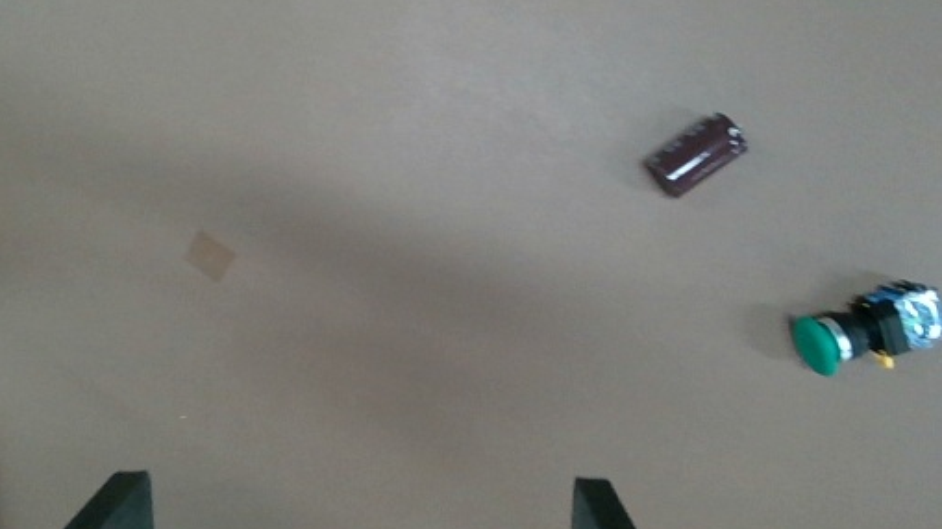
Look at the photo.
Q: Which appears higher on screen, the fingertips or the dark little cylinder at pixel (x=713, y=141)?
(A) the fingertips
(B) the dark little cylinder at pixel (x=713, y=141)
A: (B)
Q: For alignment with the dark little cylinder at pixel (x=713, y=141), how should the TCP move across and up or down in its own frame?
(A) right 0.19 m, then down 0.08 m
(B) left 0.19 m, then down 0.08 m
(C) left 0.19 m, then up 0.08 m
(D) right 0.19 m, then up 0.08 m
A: (D)
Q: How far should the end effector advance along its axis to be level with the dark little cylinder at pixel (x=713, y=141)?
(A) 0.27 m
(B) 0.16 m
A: (A)
